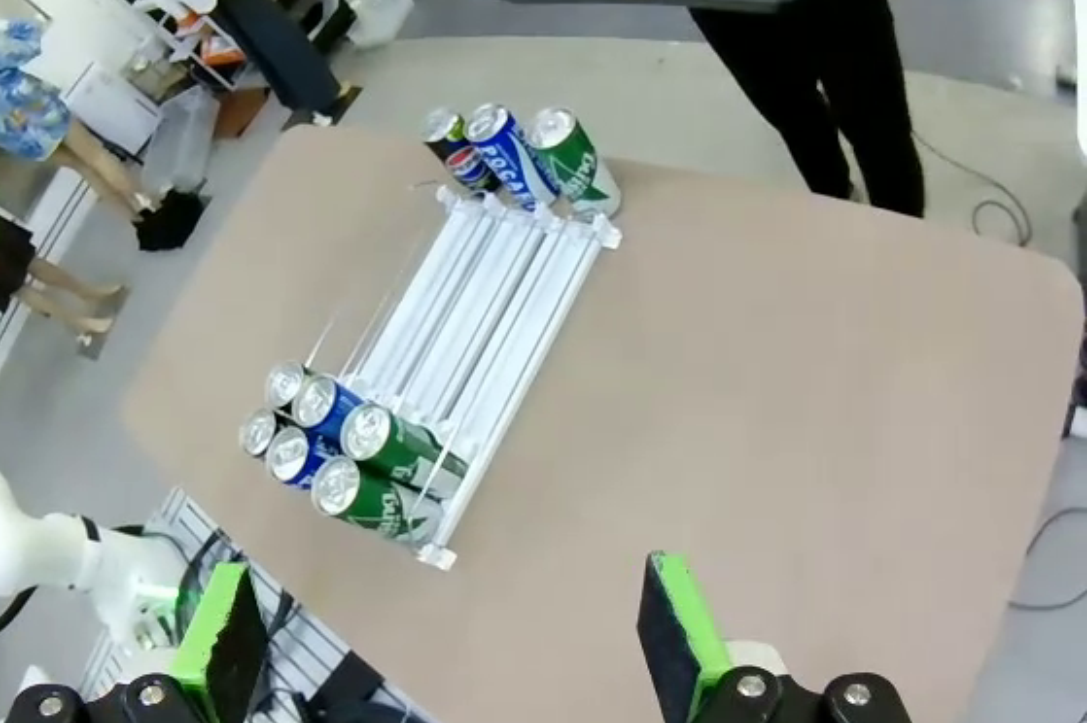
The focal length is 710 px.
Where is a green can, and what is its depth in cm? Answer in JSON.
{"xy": [557, 137], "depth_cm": 63.6}
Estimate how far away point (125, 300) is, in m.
3.034
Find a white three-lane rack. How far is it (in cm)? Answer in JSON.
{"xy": [454, 346], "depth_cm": 75.7}
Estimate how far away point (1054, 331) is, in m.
0.440
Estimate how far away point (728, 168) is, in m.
1.725
